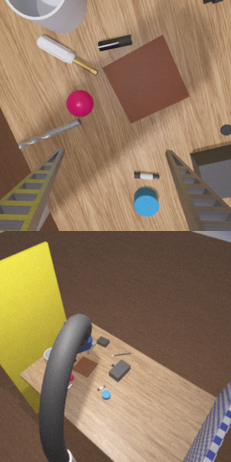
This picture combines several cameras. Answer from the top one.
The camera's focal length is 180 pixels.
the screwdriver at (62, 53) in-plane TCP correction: 8.1 cm to the left, 5.1 cm up
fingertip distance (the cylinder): 21.2 cm
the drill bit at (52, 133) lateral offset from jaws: 11.0 cm to the left
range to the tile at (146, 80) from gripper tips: 16.5 cm
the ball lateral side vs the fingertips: left
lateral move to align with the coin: 17.7 cm to the right
